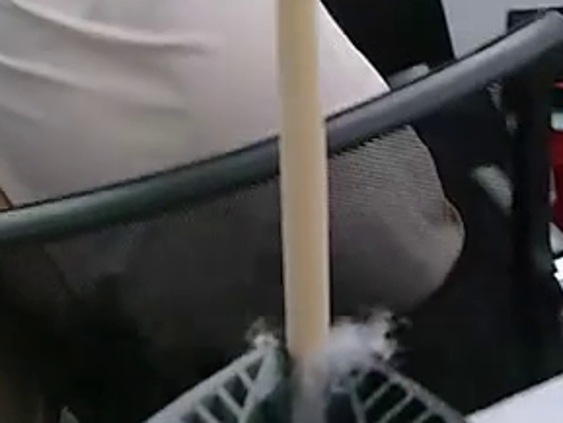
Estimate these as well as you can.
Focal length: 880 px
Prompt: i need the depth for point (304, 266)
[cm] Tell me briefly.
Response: Roughly 13.4cm.

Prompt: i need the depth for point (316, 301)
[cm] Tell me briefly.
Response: Roughly 13.5cm.

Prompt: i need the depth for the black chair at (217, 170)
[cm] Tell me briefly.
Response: Roughly 59.8cm.

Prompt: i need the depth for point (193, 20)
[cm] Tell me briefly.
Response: Roughly 79.3cm.

